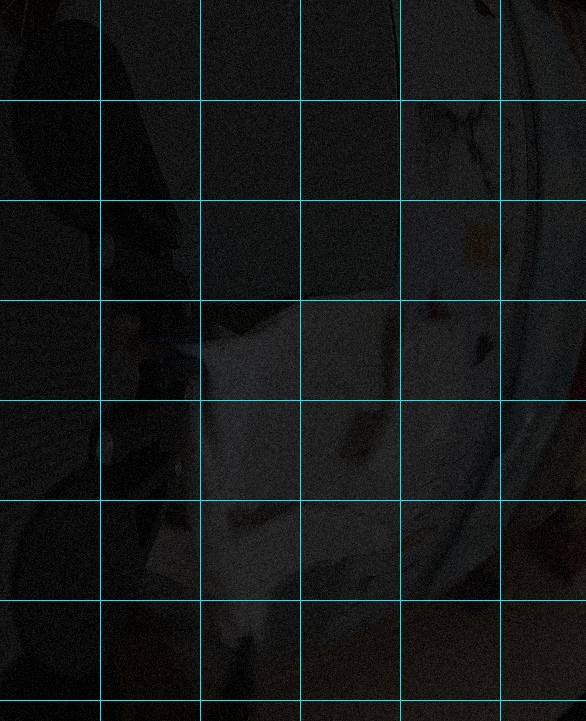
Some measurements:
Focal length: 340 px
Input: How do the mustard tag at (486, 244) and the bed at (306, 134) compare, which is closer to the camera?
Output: The bed
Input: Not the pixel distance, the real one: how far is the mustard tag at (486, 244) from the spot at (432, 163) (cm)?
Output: 16.1 centimetres
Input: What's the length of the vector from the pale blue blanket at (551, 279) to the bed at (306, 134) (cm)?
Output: 58.7 centimetres
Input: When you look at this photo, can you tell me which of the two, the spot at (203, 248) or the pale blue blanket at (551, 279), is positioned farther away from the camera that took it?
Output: The pale blue blanket at (551, 279)
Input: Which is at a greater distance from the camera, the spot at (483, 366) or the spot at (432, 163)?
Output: The spot at (483, 366)
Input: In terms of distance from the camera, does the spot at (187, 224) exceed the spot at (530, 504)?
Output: No
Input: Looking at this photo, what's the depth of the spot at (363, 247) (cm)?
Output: 31.5 centimetres
